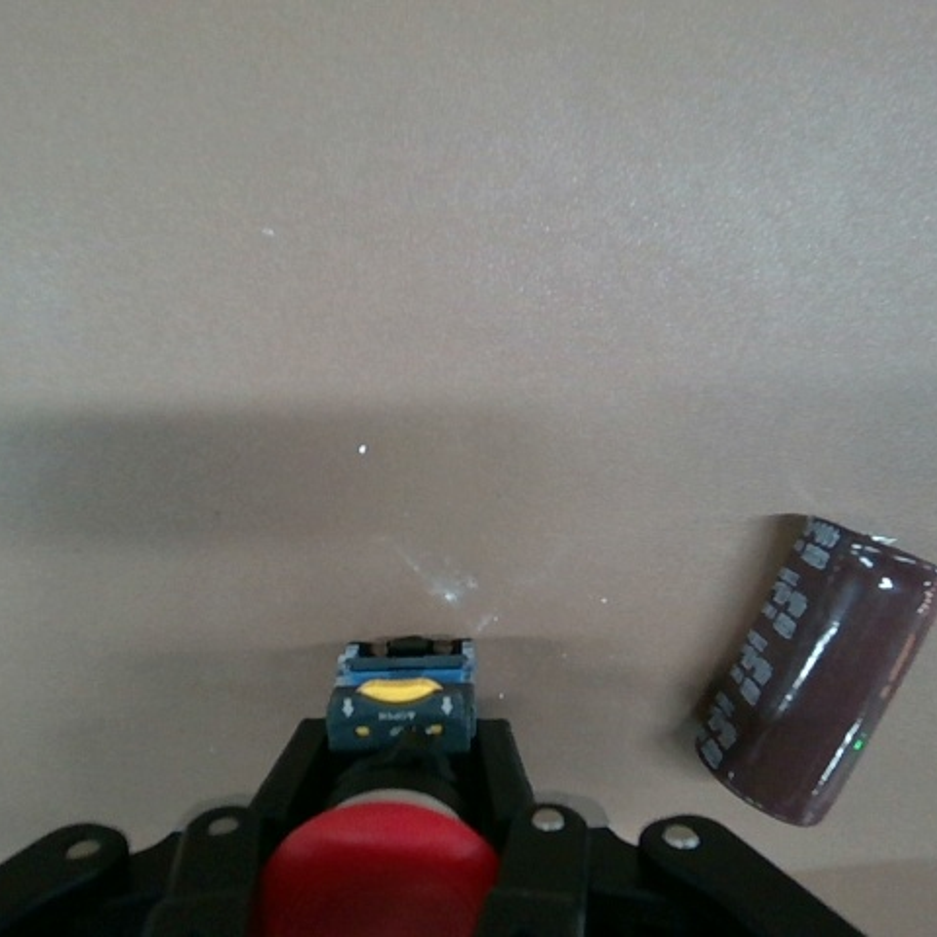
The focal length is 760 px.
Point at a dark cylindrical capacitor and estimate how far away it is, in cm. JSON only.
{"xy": [820, 670], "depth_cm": 15.4}
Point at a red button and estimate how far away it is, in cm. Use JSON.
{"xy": [373, 877], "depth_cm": 10.5}
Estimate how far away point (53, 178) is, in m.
0.159
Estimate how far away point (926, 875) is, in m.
0.187
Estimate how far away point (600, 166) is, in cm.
15.9
